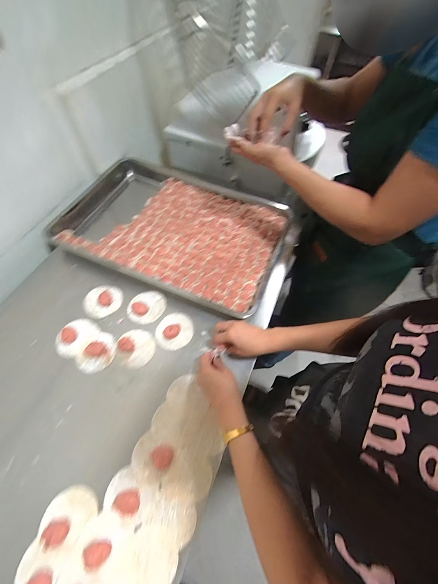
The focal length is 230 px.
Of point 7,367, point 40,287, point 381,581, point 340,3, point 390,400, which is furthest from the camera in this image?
point 40,287

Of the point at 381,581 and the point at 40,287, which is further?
the point at 40,287

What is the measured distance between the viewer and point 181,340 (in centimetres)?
53.2

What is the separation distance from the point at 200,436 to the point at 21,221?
756 mm

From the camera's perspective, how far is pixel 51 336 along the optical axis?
52.1cm

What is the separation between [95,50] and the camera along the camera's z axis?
2.418ft

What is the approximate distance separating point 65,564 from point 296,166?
79.4cm

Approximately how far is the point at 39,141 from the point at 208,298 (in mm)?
585

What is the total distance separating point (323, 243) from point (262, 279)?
8.29 inches

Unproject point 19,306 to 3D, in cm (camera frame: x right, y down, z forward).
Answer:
(-45.1, 3.6, 54.1)

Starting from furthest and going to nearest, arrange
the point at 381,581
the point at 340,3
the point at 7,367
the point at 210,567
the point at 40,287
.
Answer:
the point at 210,567 > the point at 40,287 > the point at 7,367 > the point at 340,3 > the point at 381,581

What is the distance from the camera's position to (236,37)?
2.862 feet

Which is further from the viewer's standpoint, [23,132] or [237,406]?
[23,132]

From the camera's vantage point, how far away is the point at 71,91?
0.601 meters

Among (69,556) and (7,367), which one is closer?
(69,556)

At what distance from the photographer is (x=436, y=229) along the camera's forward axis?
0.461 m

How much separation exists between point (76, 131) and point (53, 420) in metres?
0.699

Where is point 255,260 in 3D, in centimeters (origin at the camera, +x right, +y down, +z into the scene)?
(9.9, -8.0, 62.0)

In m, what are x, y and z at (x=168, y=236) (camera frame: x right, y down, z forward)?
(-0.136, -0.149, 0.653)

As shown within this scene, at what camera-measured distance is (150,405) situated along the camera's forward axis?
47.5cm

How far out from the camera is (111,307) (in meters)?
0.572

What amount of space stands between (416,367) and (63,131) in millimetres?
843

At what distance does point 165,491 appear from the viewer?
1.295ft
